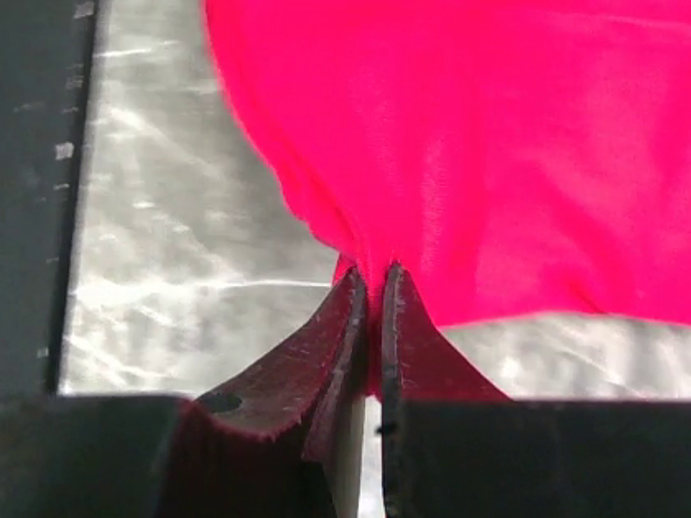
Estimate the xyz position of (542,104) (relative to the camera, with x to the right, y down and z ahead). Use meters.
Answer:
(0.068, -0.053, 0.215)

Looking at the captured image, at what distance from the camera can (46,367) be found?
0.265 meters

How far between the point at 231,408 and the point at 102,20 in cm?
20.8

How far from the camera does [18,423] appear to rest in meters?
0.036

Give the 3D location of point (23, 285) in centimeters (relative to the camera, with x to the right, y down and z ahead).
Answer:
(-12.3, 1.0, 26.0)

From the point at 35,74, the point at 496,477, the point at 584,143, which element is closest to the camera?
the point at 496,477

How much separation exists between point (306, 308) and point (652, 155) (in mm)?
136

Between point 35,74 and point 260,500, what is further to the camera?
point 35,74

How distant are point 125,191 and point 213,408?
190 millimetres

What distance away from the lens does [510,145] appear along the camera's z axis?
0.217 metres

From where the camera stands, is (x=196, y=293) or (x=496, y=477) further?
(x=196, y=293)

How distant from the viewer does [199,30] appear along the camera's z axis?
0.768 feet

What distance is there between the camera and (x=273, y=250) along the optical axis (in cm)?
24.5

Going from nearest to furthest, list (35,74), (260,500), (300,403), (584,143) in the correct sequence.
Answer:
(260,500) < (300,403) < (584,143) < (35,74)

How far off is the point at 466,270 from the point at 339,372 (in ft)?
0.435

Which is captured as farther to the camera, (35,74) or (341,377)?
(35,74)

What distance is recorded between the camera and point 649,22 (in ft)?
0.676

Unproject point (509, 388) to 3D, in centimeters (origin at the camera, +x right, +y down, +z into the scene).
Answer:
(6.1, 4.8, 24.1)

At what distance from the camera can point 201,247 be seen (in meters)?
0.248

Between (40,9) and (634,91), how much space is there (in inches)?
8.50

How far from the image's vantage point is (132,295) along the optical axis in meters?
0.256

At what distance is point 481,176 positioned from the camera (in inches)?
8.45

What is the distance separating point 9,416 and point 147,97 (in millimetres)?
223
